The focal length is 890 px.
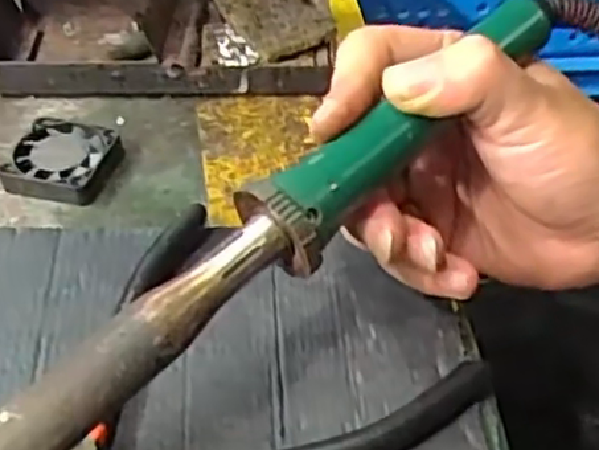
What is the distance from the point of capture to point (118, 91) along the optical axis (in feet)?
1.370

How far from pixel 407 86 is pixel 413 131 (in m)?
0.015

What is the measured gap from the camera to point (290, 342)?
31.1 centimetres

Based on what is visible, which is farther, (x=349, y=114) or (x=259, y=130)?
(x=259, y=130)

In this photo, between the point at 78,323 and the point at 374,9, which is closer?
the point at 78,323

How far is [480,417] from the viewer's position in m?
0.290

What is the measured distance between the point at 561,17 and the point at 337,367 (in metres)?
0.144

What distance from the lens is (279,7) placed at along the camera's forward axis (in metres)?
0.442

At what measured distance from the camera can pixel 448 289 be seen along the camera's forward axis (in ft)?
0.952

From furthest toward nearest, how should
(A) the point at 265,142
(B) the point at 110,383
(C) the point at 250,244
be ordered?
(A) the point at 265,142
(C) the point at 250,244
(B) the point at 110,383

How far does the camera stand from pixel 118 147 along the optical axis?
1.262 feet

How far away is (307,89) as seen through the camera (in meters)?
0.419

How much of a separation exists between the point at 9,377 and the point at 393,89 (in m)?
0.161

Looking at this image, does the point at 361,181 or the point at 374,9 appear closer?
the point at 361,181

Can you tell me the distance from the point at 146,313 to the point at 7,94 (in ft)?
0.706

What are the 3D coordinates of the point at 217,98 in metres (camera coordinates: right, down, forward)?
(-0.039, -0.060, 0.420)

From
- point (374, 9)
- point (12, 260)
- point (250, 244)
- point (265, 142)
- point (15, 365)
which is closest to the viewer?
point (250, 244)

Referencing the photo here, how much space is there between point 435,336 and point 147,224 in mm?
125

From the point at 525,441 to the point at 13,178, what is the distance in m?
0.297

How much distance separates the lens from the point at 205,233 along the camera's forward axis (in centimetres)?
35.0

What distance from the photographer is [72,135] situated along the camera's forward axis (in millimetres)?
384

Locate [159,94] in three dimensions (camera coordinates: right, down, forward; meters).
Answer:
(-0.066, -0.062, 0.419)

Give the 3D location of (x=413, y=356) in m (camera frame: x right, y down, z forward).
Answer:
(0.039, 0.046, 0.306)
